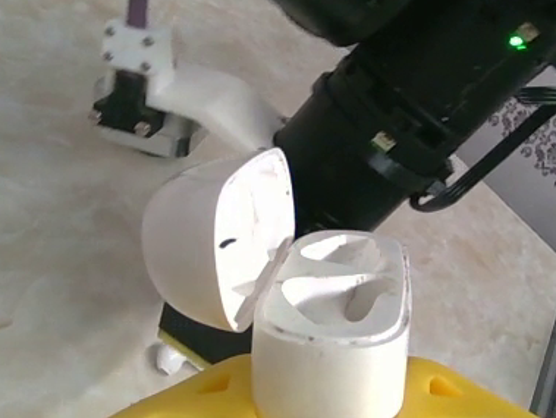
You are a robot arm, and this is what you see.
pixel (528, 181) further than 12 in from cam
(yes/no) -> yes
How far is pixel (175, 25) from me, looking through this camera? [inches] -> It's 21.7 in away.
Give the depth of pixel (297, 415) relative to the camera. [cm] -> Roughly 7.1 cm.
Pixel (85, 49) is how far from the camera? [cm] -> It's roughly 45.4 cm from the lens.
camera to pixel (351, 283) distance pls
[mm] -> Looks like 83 mm.
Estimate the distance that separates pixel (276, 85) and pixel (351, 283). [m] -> roughly 0.517 m
